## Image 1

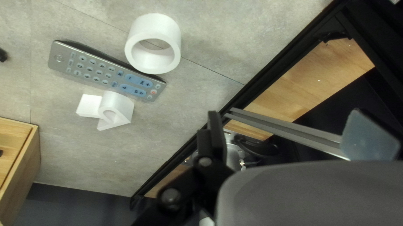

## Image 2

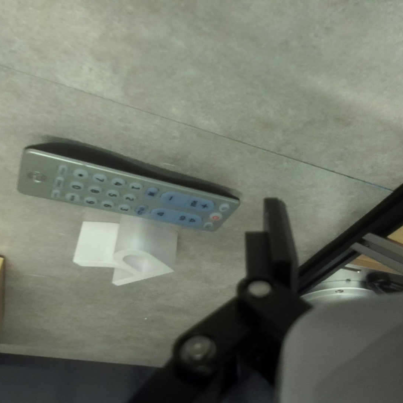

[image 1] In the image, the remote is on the left.
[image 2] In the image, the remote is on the left.
